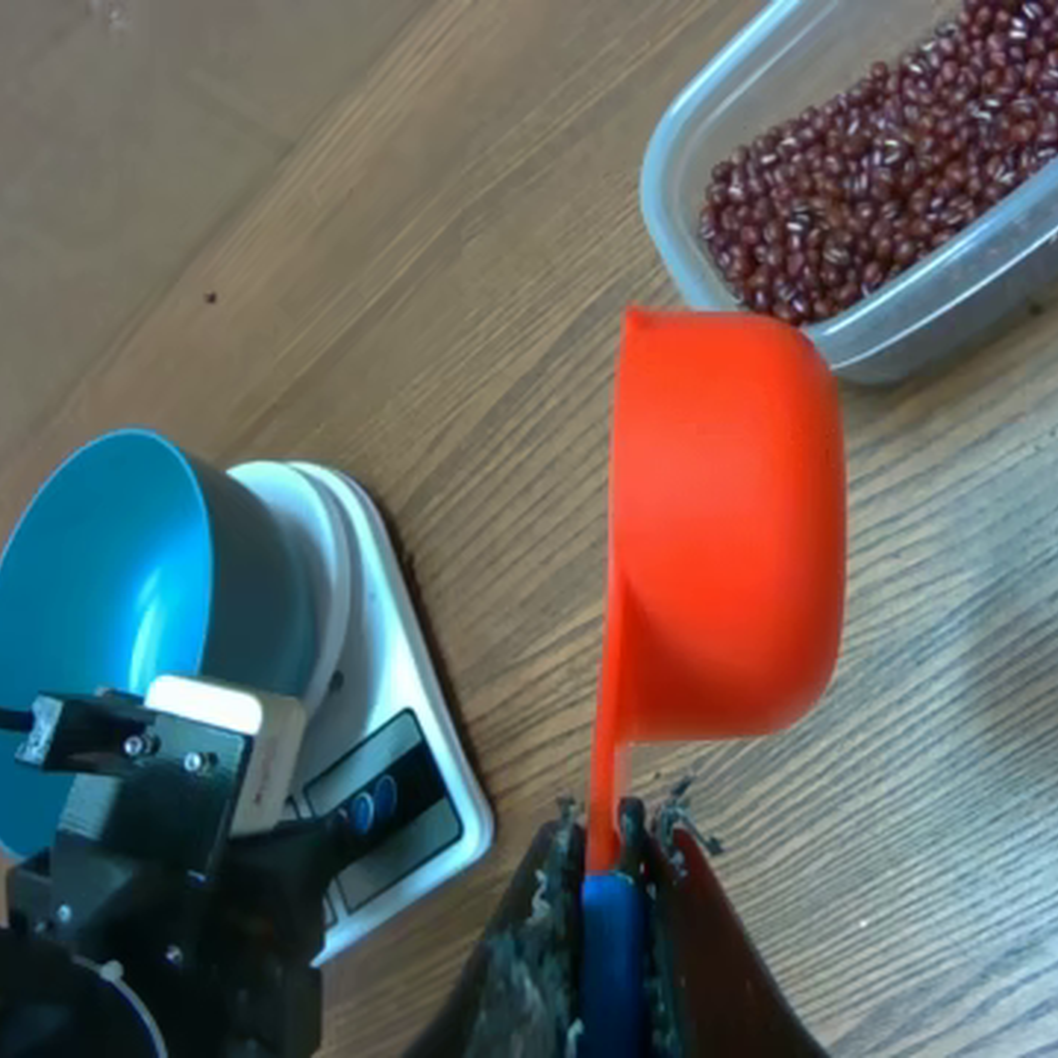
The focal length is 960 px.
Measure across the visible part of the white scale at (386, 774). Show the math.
Real size: about 19.1 cm
Edge pixels: (331, 470), (407, 907)
Size in pixels = sqrt((407 - 331)^2 + (907 - 470)^2) = 444 px
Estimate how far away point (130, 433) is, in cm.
37.3
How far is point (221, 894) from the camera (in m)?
0.28
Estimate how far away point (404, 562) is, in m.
0.43
